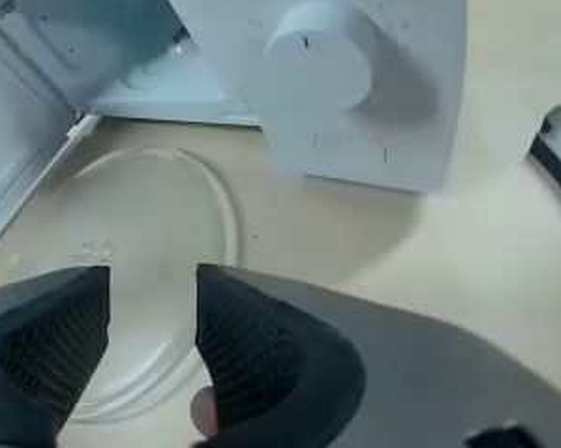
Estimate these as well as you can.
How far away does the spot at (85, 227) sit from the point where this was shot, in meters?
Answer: 0.241 m.
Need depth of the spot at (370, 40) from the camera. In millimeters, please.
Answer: 79 mm.
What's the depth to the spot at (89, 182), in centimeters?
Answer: 27.3 cm.
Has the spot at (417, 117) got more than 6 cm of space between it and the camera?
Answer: Yep.
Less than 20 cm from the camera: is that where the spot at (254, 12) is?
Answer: Yep.
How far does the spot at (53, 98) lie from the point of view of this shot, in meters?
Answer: 0.271 m.
